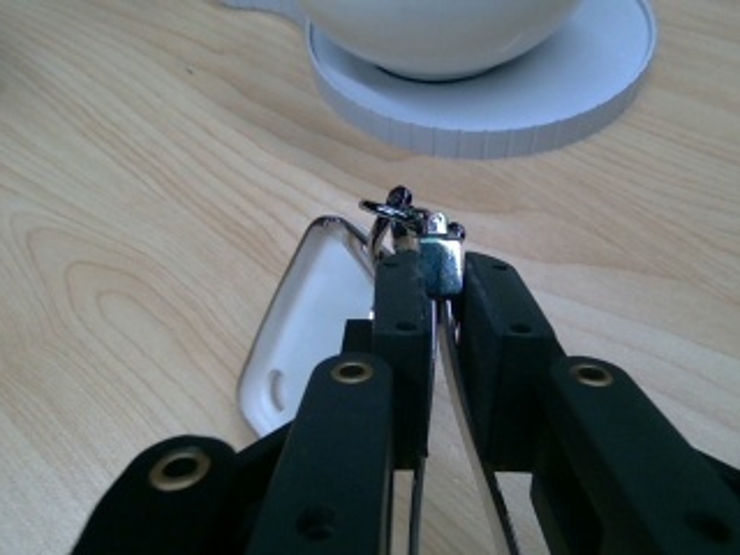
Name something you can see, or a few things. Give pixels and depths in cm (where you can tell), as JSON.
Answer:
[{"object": "ring", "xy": [401, 211]}, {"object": "key fob", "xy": [304, 322], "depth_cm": 17.0}]

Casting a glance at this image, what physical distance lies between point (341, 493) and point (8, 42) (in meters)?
0.360

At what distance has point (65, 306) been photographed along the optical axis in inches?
7.57

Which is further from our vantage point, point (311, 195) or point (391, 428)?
point (311, 195)

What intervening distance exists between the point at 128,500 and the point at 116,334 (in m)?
0.144

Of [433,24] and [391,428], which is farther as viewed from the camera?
[433,24]

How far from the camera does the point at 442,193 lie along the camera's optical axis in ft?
0.665

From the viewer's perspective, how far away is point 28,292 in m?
0.198

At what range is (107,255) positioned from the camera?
0.204 m

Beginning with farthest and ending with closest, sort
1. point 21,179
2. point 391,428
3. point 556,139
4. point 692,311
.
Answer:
point 21,179 > point 556,139 > point 692,311 > point 391,428

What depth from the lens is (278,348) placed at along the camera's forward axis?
0.168 m

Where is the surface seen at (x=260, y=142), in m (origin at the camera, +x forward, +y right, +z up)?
(0.231, -0.049, 0.061)

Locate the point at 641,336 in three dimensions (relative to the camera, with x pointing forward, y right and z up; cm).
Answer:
(16.1, 9.0, -1.9)

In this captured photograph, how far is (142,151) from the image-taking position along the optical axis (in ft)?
0.774

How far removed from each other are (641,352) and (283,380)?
116 millimetres

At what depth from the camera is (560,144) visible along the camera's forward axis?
0.683ft

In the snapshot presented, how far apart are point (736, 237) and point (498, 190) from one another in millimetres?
89

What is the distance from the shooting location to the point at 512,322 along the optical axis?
79 mm
